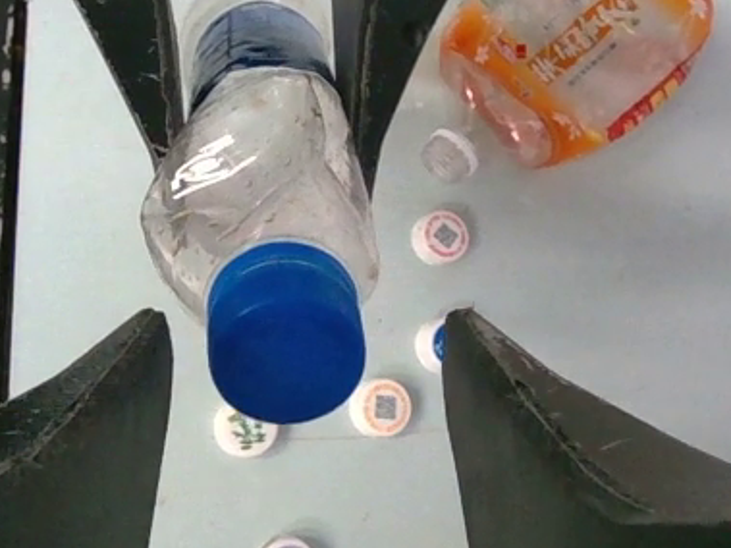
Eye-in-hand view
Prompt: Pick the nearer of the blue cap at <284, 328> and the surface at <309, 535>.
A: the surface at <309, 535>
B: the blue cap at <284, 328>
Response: B: the blue cap at <284, 328>

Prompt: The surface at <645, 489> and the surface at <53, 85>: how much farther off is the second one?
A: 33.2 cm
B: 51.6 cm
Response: A: 33.2 cm

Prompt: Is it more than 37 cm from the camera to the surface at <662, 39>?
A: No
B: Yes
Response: B: Yes

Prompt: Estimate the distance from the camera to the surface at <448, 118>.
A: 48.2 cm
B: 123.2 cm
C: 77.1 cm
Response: A: 48.2 cm

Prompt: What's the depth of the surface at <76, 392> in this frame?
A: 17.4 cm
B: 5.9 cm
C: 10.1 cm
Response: C: 10.1 cm

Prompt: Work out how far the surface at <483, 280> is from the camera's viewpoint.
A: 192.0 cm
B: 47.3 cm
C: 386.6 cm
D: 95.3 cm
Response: B: 47.3 cm

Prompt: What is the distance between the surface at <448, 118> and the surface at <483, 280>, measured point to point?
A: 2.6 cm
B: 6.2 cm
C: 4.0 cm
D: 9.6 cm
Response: D: 9.6 cm

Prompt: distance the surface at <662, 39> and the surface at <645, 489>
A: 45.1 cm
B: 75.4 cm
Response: A: 45.1 cm

